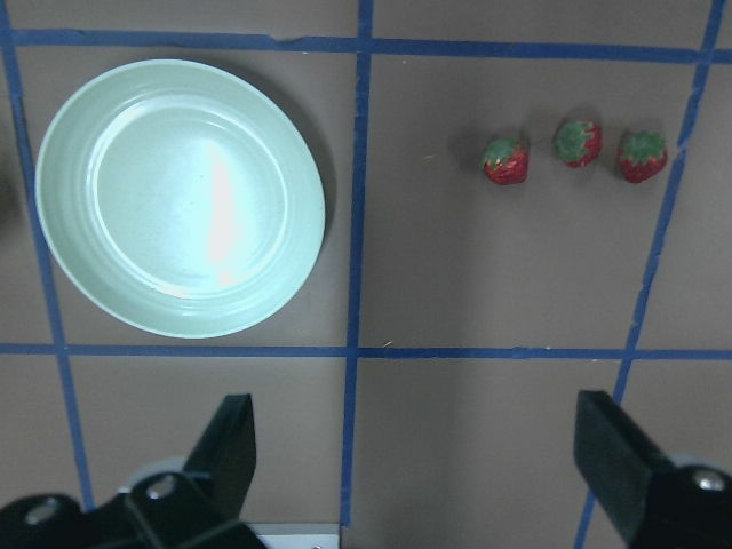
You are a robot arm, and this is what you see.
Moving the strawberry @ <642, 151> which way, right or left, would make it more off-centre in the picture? right
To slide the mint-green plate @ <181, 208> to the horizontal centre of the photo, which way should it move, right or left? right
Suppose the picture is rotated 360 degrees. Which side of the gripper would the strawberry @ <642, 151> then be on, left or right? right
